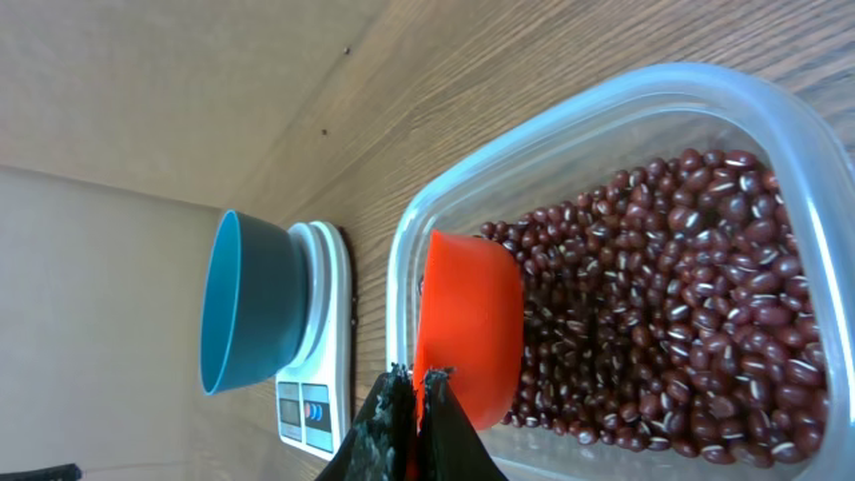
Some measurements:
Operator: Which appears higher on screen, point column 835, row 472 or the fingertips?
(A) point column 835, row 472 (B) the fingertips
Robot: B
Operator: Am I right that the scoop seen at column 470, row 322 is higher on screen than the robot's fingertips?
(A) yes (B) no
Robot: A
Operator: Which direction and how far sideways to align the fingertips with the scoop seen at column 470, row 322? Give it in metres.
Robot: 0.012m to the right
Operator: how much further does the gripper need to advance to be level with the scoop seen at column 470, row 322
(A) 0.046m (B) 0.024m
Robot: B
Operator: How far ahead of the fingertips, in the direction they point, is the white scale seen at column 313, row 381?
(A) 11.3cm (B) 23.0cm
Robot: B
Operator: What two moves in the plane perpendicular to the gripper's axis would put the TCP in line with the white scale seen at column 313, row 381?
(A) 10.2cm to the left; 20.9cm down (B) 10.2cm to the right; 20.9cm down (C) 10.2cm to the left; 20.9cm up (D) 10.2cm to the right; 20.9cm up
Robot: A
